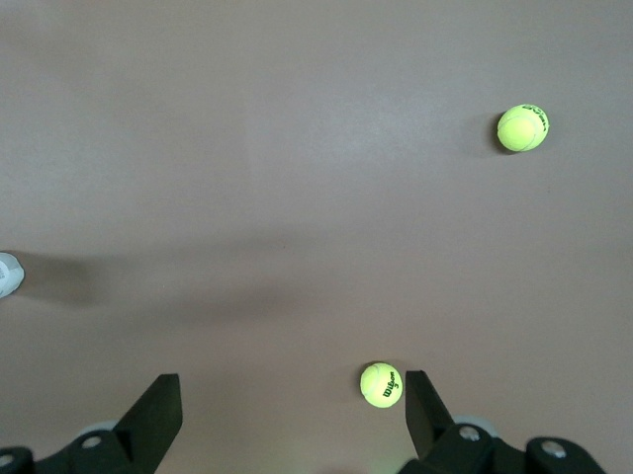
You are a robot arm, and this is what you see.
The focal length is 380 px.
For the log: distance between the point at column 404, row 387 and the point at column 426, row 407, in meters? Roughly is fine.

0.59m.

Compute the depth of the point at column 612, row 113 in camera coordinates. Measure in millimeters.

586mm.

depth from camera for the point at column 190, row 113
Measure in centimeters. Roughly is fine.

59cm.

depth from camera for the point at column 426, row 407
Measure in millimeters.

122mm.

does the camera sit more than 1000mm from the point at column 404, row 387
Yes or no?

No.

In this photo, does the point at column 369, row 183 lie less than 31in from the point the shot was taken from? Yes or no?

Yes.

